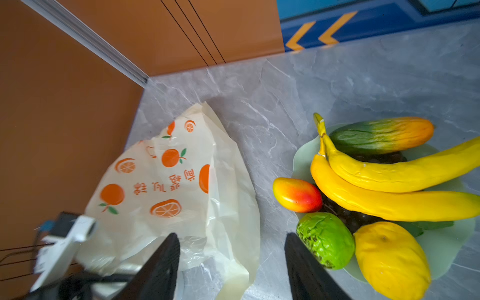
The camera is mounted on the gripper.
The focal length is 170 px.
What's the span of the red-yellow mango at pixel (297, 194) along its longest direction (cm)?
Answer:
I'd guess 7.8 cm.
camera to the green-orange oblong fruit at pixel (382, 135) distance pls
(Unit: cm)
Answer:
About 24.4 cm.
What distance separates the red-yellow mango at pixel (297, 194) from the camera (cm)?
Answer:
Roughly 27.0 cm from the viewpoint.
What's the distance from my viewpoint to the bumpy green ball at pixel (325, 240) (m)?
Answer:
The bumpy green ball at pixel (325, 240) sits about 0.221 m away.
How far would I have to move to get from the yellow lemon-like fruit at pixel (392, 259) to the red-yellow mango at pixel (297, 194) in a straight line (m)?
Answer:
That's roughly 0.120 m.
